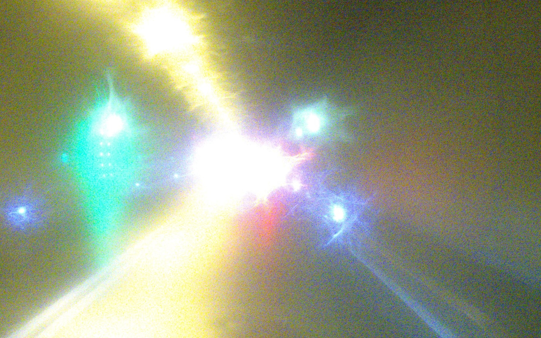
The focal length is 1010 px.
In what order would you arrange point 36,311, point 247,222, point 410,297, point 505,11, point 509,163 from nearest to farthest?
1. point 36,311
2. point 410,297
3. point 505,11
4. point 509,163
5. point 247,222

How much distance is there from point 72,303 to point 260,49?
23575mm

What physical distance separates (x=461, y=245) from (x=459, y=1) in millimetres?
3665

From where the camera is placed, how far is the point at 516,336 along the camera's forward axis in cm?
783

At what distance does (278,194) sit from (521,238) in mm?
24615

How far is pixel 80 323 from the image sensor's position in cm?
921

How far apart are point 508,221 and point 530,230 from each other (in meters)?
1.21

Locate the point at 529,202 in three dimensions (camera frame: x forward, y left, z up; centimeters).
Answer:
(1249, -319, -41)

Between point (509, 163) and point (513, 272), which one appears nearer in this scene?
point (513, 272)

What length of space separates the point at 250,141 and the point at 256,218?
2.78m

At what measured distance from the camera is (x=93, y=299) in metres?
10.7

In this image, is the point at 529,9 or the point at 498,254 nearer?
the point at 529,9

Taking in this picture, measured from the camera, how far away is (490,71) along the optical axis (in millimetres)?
14803

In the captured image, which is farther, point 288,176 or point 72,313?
point 288,176

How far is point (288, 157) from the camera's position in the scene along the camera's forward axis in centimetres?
3659

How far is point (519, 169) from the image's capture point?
1328 centimetres

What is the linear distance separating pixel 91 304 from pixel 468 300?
3.77 meters

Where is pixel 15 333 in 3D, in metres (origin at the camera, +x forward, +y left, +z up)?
(8.44, 2.13, -1.37)

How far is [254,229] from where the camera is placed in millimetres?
36480

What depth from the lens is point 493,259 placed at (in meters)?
13.2

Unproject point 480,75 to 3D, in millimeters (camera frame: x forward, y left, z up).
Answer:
(15191, -3143, 1392)

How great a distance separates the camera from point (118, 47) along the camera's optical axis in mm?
33262

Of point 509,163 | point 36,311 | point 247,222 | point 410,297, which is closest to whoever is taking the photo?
point 36,311
